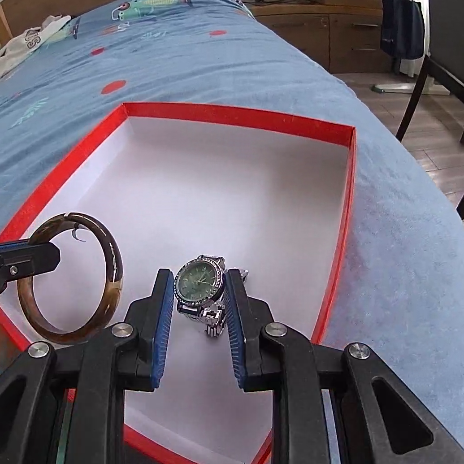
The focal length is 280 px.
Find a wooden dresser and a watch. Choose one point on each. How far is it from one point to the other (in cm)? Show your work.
Wooden dresser: at (340, 36), depth ≈ 117.0 cm
Watch: at (201, 277), depth ≈ 11.6 cm
Offset in the image plane ≈ 124.4 cm
Depth offset = 117.0 - 11.6 = 105.4 cm
Distance = sqrt(offset in the image plane^2 + depth offset^2) = sqrt(124.4^2 + 105.4^2) = 163.0 cm
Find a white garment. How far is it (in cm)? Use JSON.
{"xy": [24, 45], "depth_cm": 105.0}
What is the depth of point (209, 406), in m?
0.107
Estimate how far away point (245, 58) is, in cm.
38.1
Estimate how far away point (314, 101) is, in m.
0.264
